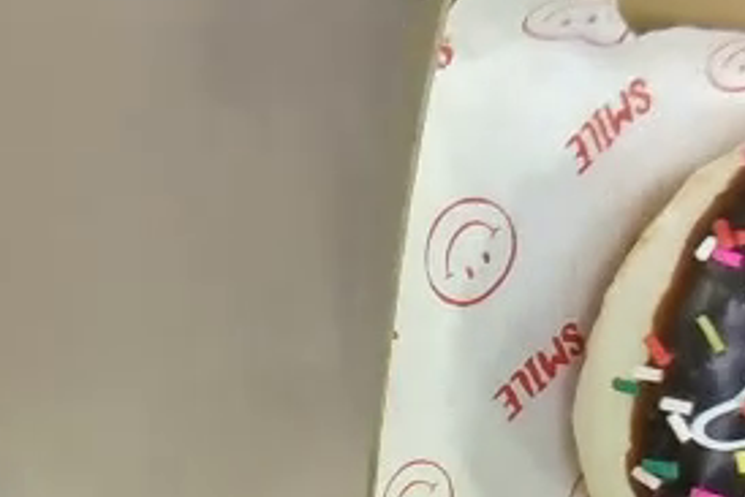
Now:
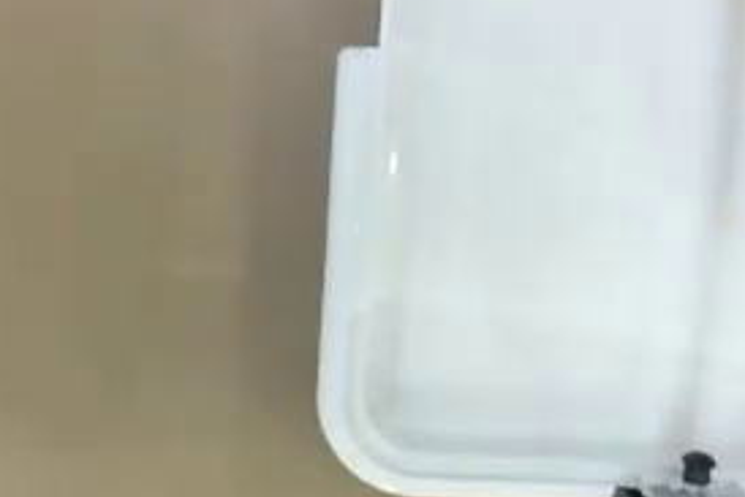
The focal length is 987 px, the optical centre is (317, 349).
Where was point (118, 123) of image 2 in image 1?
[224, 253]
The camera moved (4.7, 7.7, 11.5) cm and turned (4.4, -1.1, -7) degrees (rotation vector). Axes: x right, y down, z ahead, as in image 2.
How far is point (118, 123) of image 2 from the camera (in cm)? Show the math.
Same point in image 1: (224, 253)
Lens distortion: too large to triangulate
Depth: about 39.0 cm
